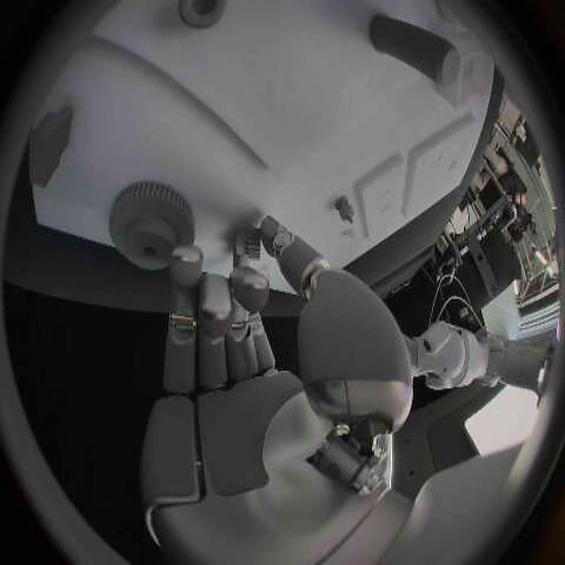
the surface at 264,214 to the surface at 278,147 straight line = 55 mm
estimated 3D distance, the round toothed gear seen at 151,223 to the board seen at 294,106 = 92 mm
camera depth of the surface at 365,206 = 143 mm
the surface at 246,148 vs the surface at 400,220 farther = the surface at 400,220
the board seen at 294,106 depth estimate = 57 mm
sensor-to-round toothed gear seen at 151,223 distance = 73 mm
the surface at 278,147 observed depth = 72 mm
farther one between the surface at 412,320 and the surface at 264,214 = the surface at 412,320
